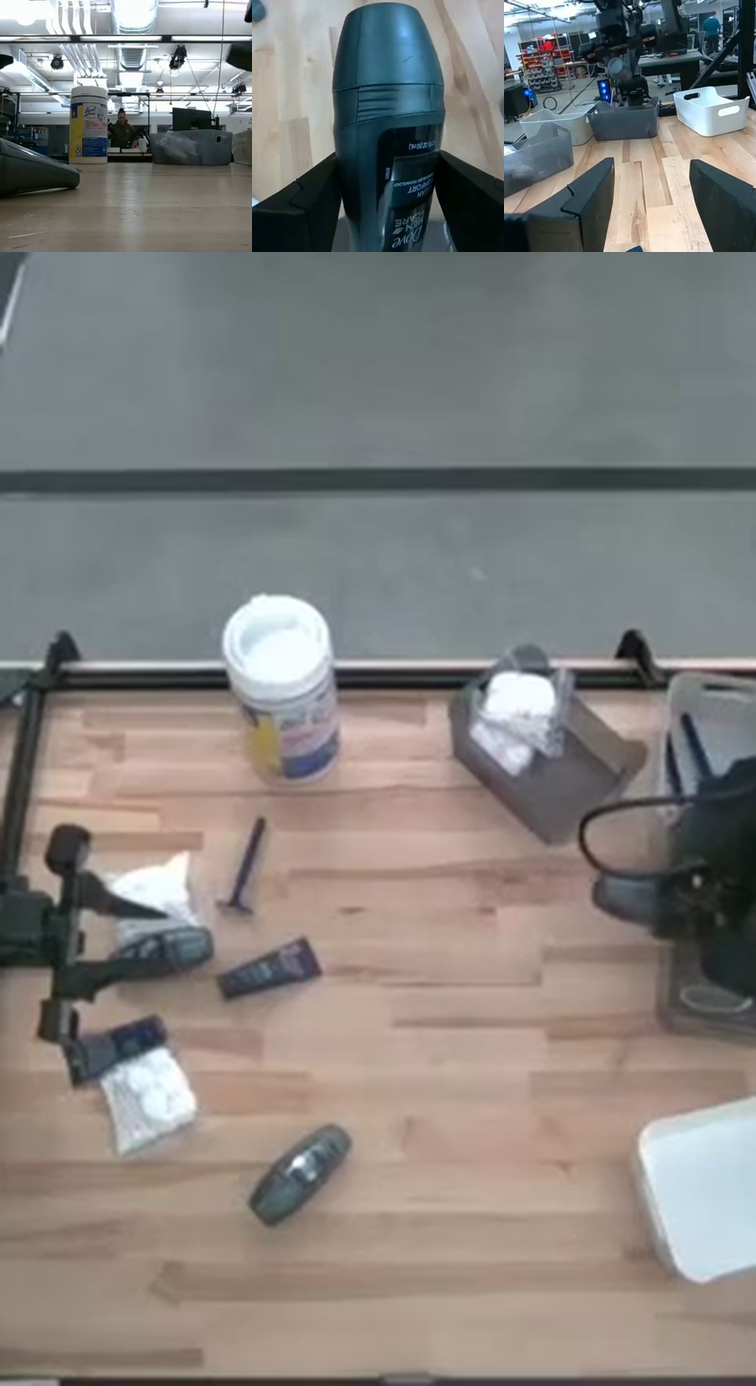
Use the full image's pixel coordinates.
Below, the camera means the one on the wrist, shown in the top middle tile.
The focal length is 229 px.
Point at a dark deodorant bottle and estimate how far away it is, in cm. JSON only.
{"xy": [387, 119], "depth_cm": 7.8}
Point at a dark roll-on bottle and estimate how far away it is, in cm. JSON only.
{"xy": [387, 105], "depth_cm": 7.8}
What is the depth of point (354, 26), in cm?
8.3
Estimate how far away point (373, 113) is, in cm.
7.8
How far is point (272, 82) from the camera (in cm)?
33.3
